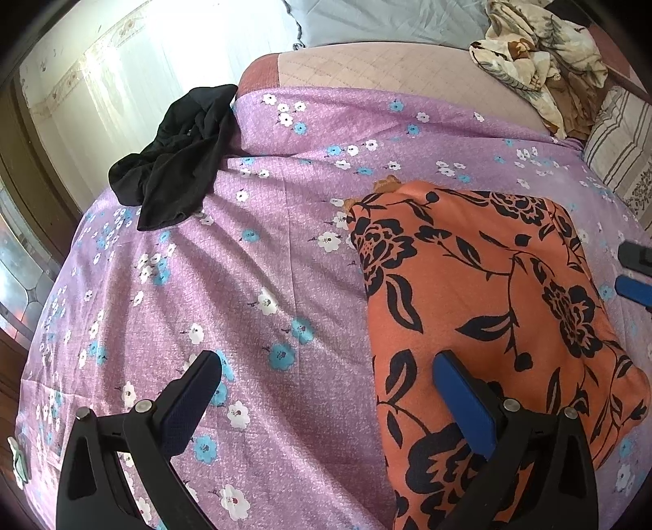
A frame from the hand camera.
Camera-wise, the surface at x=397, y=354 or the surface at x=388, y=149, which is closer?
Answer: the surface at x=397, y=354
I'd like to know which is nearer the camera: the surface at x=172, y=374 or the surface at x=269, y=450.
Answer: the surface at x=269, y=450
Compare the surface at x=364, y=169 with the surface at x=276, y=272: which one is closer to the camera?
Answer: the surface at x=276, y=272
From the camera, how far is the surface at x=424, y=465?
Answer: about 81 millimetres
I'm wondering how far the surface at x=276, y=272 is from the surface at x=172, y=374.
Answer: about 133 millimetres
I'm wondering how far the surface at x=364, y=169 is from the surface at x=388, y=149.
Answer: about 58 millimetres
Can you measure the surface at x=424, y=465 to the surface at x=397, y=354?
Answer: about 57 millimetres
